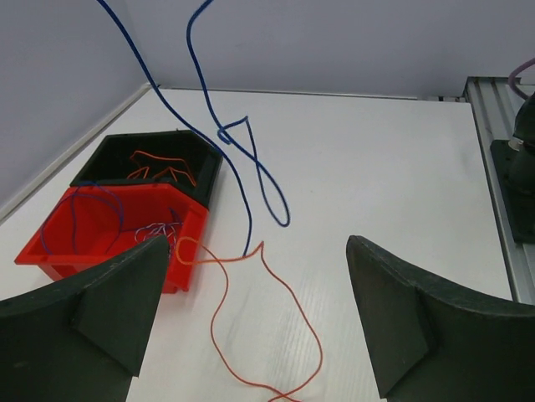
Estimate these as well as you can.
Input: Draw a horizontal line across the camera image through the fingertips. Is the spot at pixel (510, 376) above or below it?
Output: below
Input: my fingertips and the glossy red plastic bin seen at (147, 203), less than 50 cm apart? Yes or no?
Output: yes
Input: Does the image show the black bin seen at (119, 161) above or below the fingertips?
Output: above
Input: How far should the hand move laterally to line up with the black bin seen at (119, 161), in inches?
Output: 9.1 in left
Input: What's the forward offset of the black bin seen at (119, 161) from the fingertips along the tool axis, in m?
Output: 0.299 m
